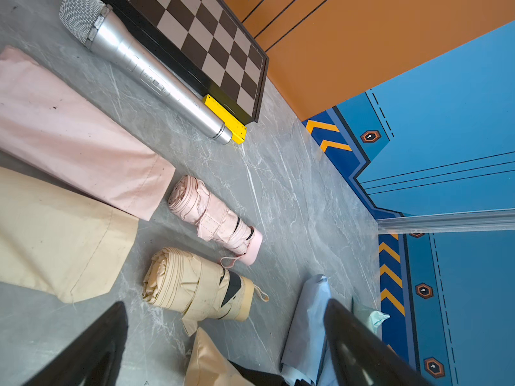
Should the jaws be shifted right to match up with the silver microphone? no
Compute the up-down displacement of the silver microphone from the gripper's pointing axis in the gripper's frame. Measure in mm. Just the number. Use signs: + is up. +134
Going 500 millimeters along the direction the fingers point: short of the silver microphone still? no
